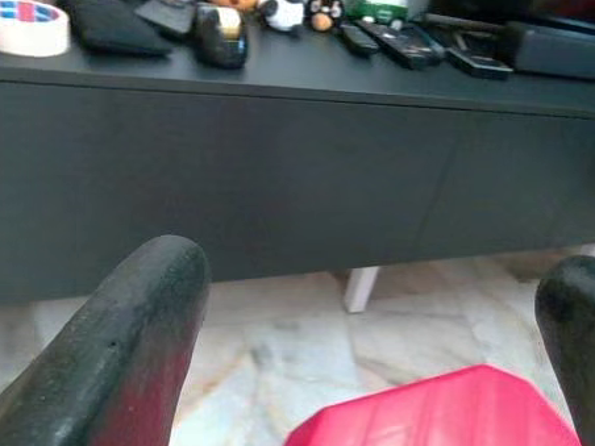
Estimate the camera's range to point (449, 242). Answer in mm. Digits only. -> 1072
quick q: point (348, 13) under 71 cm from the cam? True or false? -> false
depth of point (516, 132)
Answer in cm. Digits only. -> 94.9
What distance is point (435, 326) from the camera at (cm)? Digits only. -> 125.8
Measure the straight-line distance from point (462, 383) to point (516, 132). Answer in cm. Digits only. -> 58.3
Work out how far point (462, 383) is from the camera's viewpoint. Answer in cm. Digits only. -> 52.4
